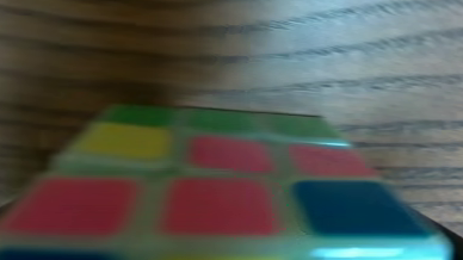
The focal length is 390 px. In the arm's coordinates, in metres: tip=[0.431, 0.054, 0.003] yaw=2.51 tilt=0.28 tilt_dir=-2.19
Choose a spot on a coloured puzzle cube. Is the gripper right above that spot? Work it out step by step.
Coloured puzzle cube: pixel (192, 200)
Spot straight below the gripper: (211, 195)
Error right in the image ≈ -0.002 m
Error up in the image ≈ 0.023 m
Image right, in the arm's axes = (cos(yaw), sin(yaw)) = (cos(2.51), sin(2.51)) = (-0.807, 0.590)
Image up, in the arm's axes = (-sin(yaw), cos(yaw)) = (-0.590, -0.807)
Move = error right * image right + error up * image up = -0.002 * (-0.807, 0.590) + 0.023 * (-0.590, -0.807) = (-0.012, -0.020) m
Goal = tip + move = (0.431, 0.054) + (-0.012, -0.020) = (0.419, 0.034) m
Length of the move = sqrt((-0.012)^2 + (-0.020)^2) = 0.023 m
Lined up (within 0.02 m)? 0.023 >= 0.02, so no
